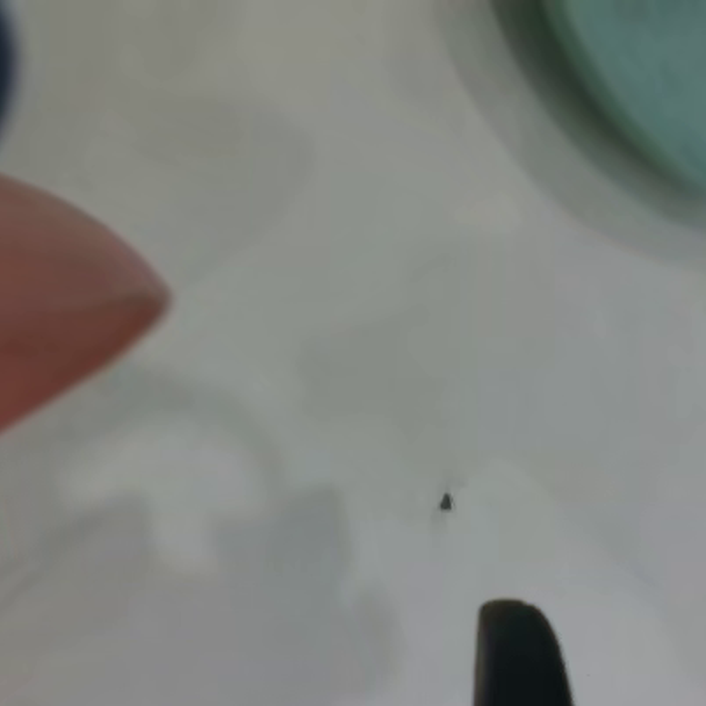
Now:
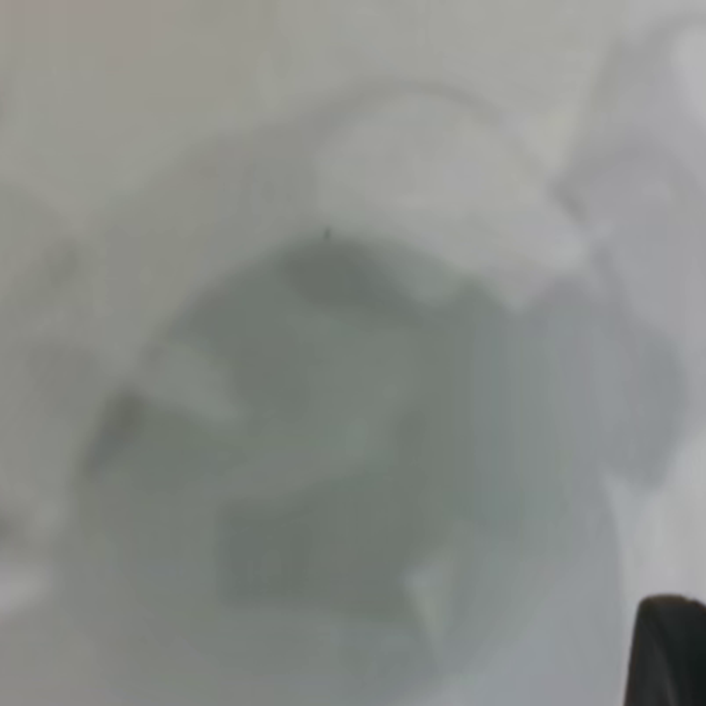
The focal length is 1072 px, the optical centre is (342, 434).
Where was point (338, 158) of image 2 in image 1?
out of view
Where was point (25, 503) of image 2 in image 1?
[200, 272]
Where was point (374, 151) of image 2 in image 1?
out of view
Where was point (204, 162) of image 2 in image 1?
out of view
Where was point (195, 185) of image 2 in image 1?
out of view
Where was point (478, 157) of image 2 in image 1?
out of view
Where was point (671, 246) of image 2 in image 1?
out of view
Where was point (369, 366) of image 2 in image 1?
[502, 111]
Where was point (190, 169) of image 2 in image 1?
out of view
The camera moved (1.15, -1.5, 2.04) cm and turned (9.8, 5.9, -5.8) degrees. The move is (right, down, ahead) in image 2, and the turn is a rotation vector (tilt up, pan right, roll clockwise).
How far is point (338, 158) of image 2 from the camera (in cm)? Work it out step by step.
Match in image 1: out of view, so can't triangulate
Depth: about 29.4 cm
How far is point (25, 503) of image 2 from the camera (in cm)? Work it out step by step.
Match in image 1: (200, 272)
Lens distortion: small
Corrected for the turn = (200, 272) rotated by (-9.8, -5.9, 5.8) degrees = (96, 436)
Disparity in x = 96 - 25 = 71 px
Pixels from centre = 96 - 342 = -246 px
Depth = (focal length * move right - pixels from centre * move ahead) / disparity = (1072 * 1.15 - (-246) * 2.04) / 71 = (1232.8 - (-501.84)) / 71 = 1734.64 / 71 = 24.4 cm
